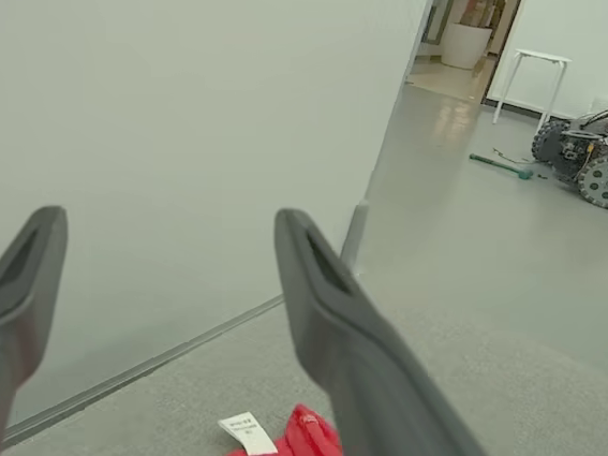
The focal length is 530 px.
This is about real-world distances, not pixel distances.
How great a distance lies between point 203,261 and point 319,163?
280 millimetres

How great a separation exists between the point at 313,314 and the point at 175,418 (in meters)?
0.282

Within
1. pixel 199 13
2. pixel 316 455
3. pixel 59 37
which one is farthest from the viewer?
pixel 199 13

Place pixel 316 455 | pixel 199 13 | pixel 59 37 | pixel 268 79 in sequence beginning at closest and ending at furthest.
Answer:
pixel 316 455, pixel 59 37, pixel 199 13, pixel 268 79

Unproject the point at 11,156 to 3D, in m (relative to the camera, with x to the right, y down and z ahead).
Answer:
(-0.275, -0.068, 0.447)

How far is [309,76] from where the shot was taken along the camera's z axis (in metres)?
0.799

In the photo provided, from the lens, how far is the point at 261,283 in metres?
0.952

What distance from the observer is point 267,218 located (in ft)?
2.882

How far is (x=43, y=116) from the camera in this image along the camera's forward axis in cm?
45.9

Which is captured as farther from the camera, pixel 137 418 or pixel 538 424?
pixel 538 424

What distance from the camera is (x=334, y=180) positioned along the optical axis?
3.300 ft

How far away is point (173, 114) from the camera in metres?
0.603

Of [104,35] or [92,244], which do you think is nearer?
[104,35]

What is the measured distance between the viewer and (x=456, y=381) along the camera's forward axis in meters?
0.462

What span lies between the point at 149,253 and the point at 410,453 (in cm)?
64.2

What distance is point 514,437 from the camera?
41.9cm

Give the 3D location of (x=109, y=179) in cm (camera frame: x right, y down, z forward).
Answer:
(-21.6, -5.5, 56.3)

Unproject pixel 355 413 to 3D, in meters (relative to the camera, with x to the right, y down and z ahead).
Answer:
(0.006, 0.025, 0.077)

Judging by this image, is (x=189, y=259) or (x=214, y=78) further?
(x=189, y=259)

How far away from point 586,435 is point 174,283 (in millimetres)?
490

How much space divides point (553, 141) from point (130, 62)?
8.978 ft

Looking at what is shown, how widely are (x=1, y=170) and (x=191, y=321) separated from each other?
44.7 cm

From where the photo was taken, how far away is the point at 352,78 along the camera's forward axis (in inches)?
35.54
